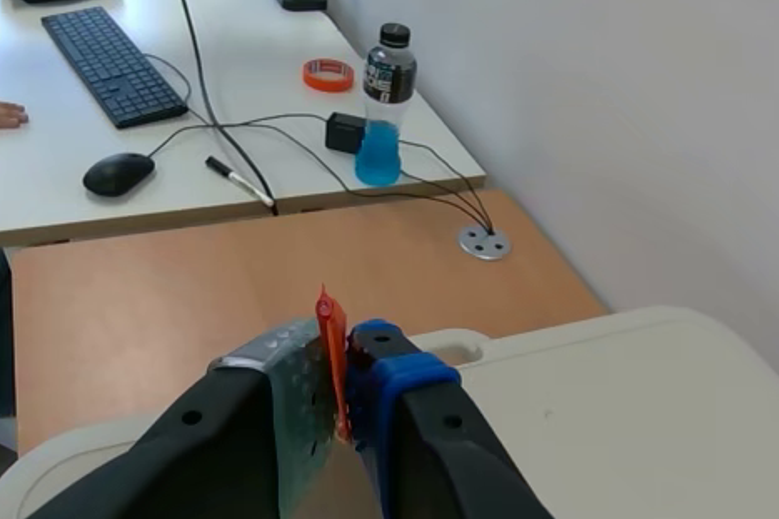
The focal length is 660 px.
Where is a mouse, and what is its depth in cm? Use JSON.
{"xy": [119, 174], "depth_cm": 85.1}
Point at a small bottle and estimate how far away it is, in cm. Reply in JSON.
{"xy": [389, 75], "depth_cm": 84.0}
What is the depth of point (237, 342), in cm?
73.1
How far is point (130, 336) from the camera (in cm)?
71.8
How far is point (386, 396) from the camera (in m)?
0.102
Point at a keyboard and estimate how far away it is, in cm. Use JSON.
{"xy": [119, 75], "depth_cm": 104.0}
